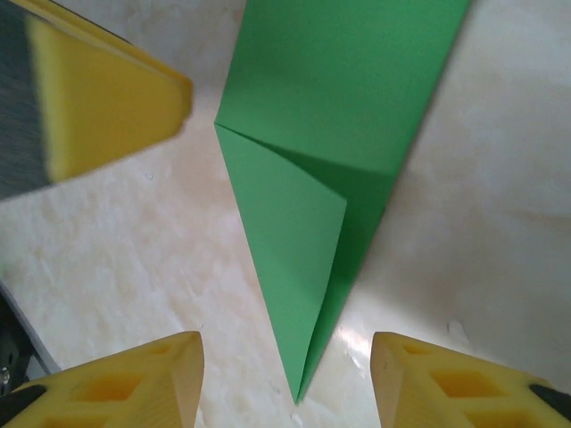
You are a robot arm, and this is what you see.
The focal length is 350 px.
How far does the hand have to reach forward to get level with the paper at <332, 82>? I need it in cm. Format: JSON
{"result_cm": 8.7}
